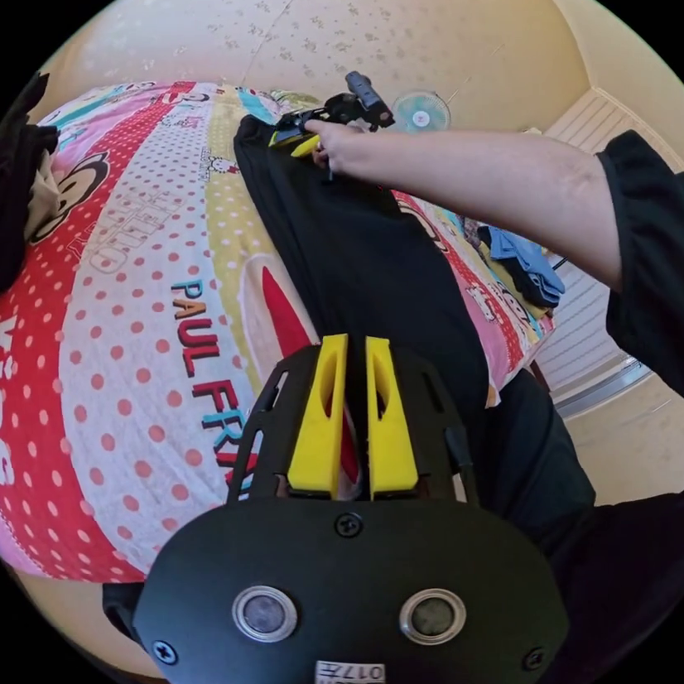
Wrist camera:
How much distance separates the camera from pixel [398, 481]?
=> roughly 2.3 inches
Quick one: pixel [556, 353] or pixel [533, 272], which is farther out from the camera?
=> pixel [556, 353]
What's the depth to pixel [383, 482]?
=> roughly 2.4 inches
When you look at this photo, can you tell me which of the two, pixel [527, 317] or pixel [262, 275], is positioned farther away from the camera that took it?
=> pixel [527, 317]
